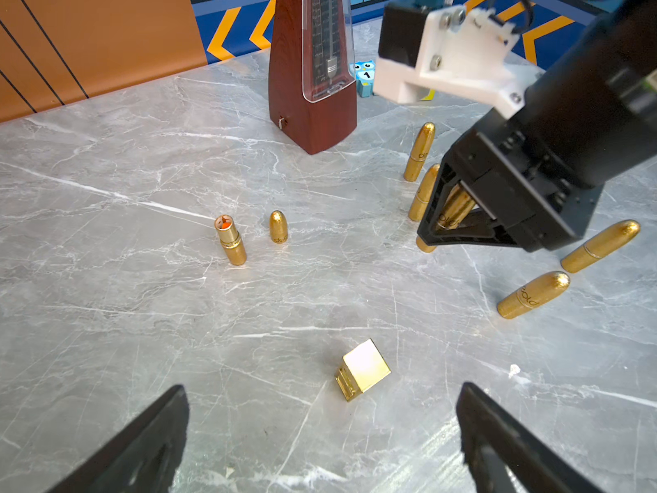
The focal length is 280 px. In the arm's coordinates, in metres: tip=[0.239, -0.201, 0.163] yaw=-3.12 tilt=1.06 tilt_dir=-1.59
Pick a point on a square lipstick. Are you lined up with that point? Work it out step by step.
Square lipstick: pixel (364, 370)
Going straight down, the gripper lands at: (313, 421)
Offset right in the image ≈ 0.029 m
Offset up in the image ≈ 0.021 m
Image right, in the arm's axes = (cos(yaw), sin(yaw)) = (cos(-3.12), sin(-3.12)) = (-1.000, -0.022)
Image up, in the arm's axes = (-sin(yaw), cos(yaw)) = (0.022, -1.000)
Move = offset right × image right + offset up × image up = 0.029 × (-1.000, -0.022) + 0.021 × (0.022, -1.000) = (-0.029, -0.022) m
New position = tip + move = (0.239, -0.201) + (-0.029, -0.022) = (0.210, -0.223) m
Distance to move = √((-0.029)² + (-0.022)²) = 0.036 m
Lined up (within 0.02 m)? 0.036 ≥ 0.02, so no
